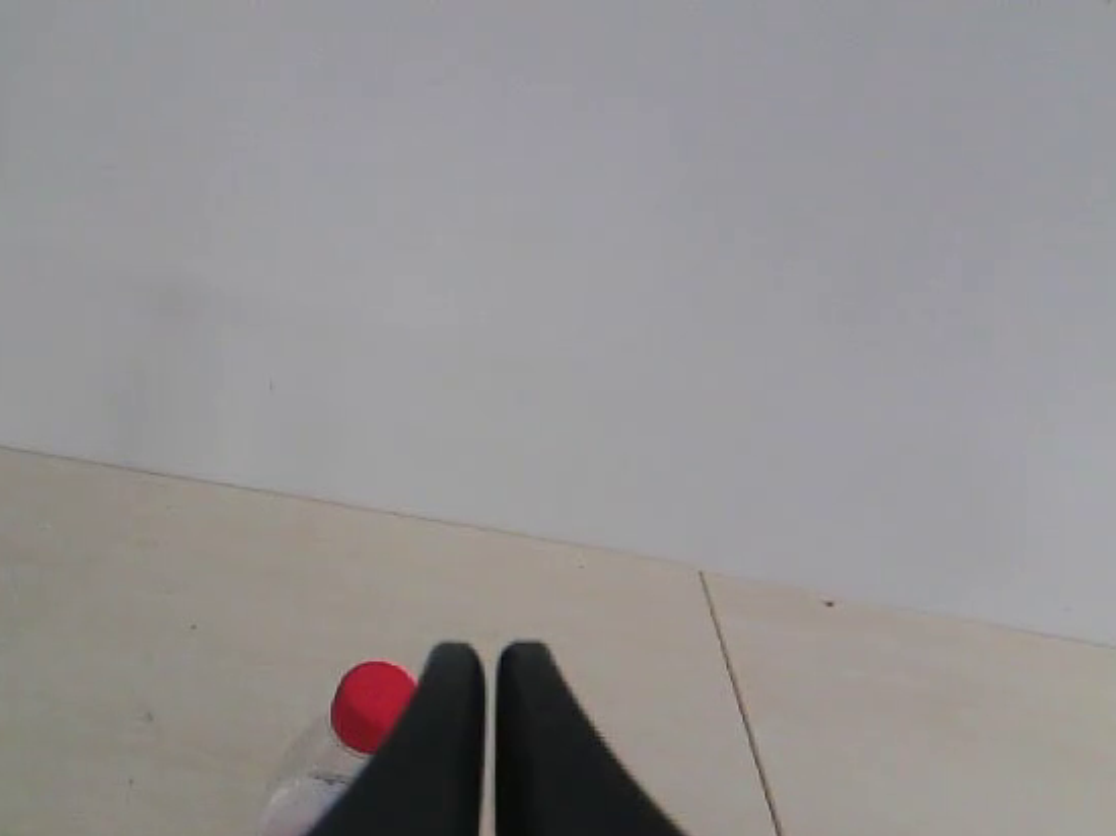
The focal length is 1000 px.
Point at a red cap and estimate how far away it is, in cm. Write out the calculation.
Position in the image: (374, 694)
Endpoints: (347, 746), (388, 662)
Apparent span = sqrt((388 - 347)**2 + (746 - 662)**2) = 93 px
Physical span ~ 3.6 cm
Depth = focal length * physical span / apparent span = 1000 * 3.6 / 93 = 38.7 cm
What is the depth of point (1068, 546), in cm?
86.0
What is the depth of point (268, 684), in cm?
65.1
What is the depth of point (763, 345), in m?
0.72
